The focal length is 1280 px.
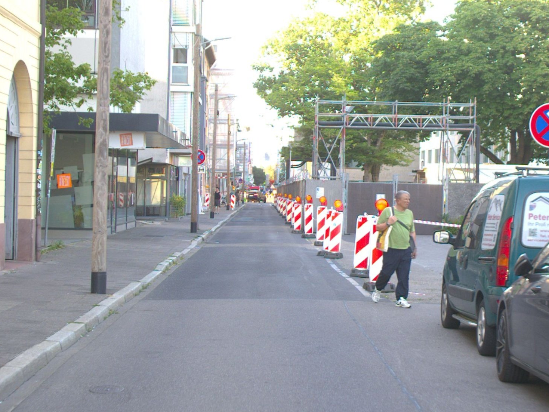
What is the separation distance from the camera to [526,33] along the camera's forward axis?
70105mm

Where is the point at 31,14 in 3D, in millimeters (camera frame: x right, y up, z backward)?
(-4336, 3393, -22860)

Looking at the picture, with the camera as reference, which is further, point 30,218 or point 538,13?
point 538,13

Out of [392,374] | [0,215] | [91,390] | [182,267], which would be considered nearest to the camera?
[91,390]

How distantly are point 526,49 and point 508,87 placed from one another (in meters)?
7.65

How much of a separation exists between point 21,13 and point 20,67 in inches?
37.3

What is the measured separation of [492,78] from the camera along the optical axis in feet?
231

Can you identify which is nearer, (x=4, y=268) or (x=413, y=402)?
(x=413, y=402)

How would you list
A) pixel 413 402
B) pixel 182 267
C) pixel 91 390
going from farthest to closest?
pixel 182 267 → pixel 91 390 → pixel 413 402

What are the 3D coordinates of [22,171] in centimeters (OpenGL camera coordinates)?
(-488, 66, -2478)

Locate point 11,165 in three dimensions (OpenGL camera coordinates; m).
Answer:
(-4.46, 0.68, -21.75)

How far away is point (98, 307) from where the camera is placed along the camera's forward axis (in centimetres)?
1621

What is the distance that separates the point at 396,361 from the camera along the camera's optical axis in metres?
11.9

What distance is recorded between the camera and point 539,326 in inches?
378

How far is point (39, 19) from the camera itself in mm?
23758

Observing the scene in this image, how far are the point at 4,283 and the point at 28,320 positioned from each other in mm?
4755

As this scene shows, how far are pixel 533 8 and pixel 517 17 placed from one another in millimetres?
1556

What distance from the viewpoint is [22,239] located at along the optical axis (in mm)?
24831

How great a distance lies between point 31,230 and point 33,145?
1.63 metres

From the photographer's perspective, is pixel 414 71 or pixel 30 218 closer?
pixel 30 218

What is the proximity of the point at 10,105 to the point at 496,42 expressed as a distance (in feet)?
174

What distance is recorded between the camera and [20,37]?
72.9ft

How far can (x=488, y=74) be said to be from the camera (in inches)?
2828
